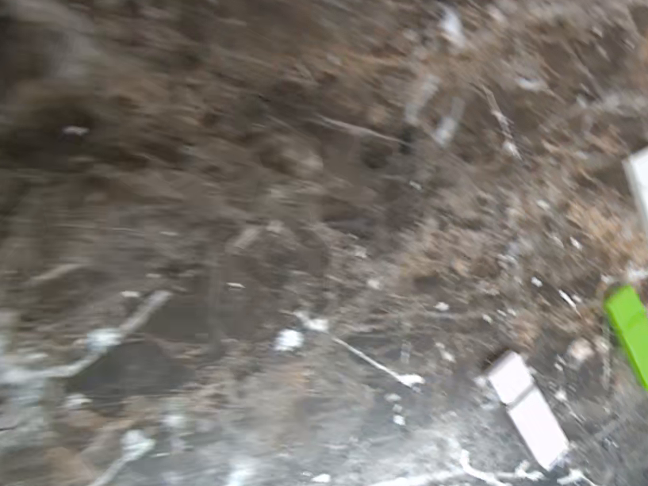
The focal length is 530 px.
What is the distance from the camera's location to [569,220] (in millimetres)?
250

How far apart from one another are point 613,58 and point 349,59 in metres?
0.14

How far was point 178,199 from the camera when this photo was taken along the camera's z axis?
0.735 feet

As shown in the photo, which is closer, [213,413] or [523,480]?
[213,413]

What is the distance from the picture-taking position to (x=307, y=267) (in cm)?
23.2

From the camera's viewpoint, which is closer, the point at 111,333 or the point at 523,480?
the point at 111,333

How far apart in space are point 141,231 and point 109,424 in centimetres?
6.7

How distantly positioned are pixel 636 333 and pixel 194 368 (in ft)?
0.69

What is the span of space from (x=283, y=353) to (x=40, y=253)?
90mm

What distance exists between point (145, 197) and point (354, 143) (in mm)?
81

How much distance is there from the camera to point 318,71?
22.9 centimetres

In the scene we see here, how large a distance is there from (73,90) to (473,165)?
15.7cm

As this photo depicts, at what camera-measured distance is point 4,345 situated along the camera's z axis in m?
0.22

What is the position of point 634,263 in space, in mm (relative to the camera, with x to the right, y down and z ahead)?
(167, 11, 257)

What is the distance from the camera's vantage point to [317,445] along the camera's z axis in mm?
236

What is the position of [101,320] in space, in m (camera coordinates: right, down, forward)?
(-0.075, 0.026, 0.222)

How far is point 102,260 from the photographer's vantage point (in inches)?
8.73

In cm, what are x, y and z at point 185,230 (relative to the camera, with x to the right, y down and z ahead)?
(-4.9, -0.5, 22.5)

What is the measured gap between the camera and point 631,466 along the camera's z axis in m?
0.26

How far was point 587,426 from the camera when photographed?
0.839 feet
